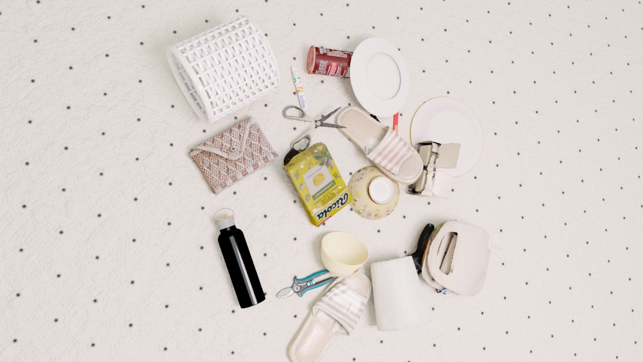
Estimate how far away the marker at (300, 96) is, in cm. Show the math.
Edges: (292, 66), (308, 118)
Actual size across the line of sight: about 13.9 cm
Size in pixels = sqrt((308 - 292)^2 + (118 - 66)^2) = 54 px
Focal length: about 460 px
Distance = focal length * actual size / size in pixels = 460 * 13.9 / 54 = 118.4 cm
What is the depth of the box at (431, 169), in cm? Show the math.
Edges: (435, 142), (425, 196)
Actual size across the line of sight: about 14.0 cm
Size in pixels = sqrt((435 - 425)^2 + (196 - 142)^2) = 55 px
Distance = focal length * actual size / size in pixels = 460 * 14.0 / 55 = 117.1 cm
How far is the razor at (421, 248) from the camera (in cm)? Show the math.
Edges: (432, 224), (417, 273)
Actual size across the line of sight: about 13.5 cm
Size in pixels = sqrt((432 - 417)^2 + (273 - 224)^2) = 51 px
Distance = focal length * actual size / size in pixels = 460 * 13.5 / 51 = 121.8 cm
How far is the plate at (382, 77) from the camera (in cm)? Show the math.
Edges: (379, 37), (379, 117)
Actual size across the line of sight: about 20.7 cm
Size in pixels = 117 - 37 = 80 px
Distance = focal length * actual size / size in pixels = 460 * 20.7 / 80 = 119.0 cm
